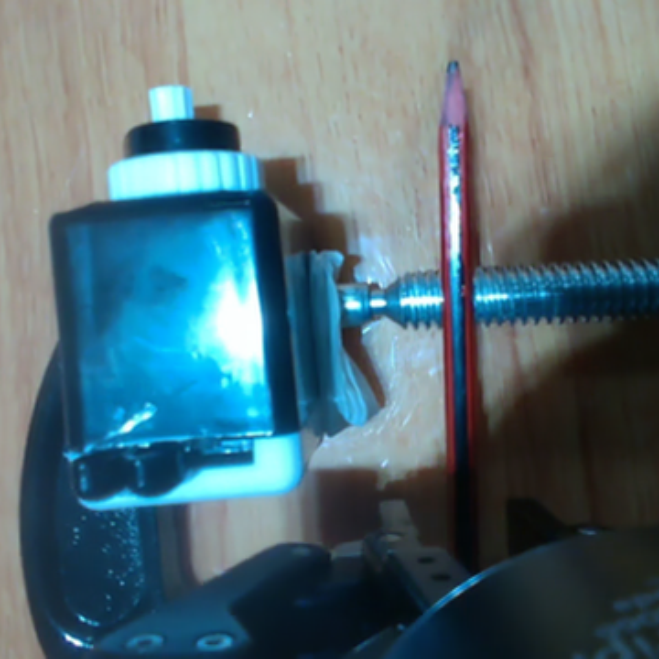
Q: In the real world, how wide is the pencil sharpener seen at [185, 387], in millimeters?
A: It's about 44 mm across.
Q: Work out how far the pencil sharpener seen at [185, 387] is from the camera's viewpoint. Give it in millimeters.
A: That's 151 mm.
